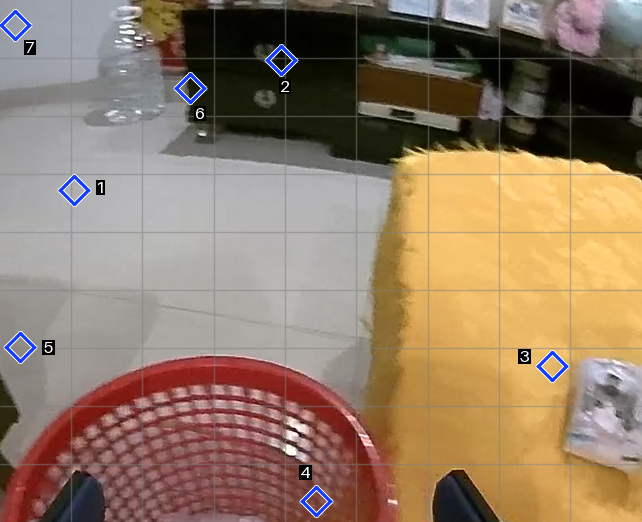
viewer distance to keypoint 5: 33 in
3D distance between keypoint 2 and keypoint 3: 48 in
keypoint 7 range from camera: 71 in
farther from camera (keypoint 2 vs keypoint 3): keypoint 2
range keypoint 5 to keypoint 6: 36 in
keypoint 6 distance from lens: 56 in
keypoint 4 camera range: 12 in
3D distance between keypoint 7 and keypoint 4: 93 in
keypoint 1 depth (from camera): 52 in
